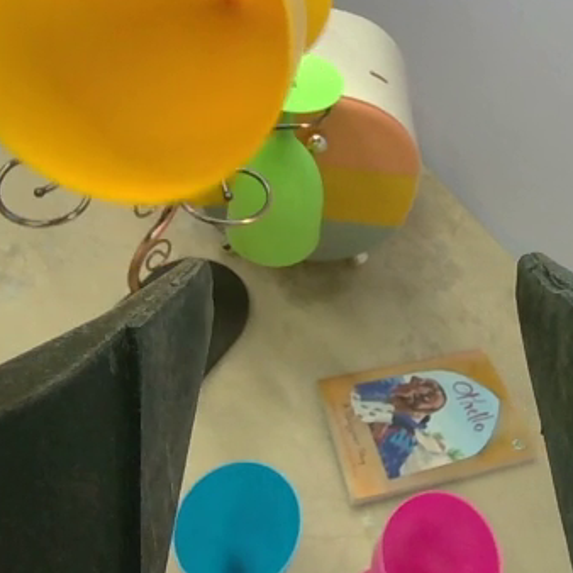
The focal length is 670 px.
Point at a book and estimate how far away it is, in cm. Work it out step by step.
Position in the image: (416, 426)
Edges: (413, 363), (445, 482)
Size in pixels = √((445 − 413)² + (482 − 363)²) = 123 px
Physical size ≈ 12.7 cm
Distance = focal length × physical size / size in pixels = 670 × 12.7 / 123 = 69.2 cm
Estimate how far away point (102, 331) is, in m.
0.099
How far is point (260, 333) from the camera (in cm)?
72.1
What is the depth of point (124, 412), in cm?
9.4
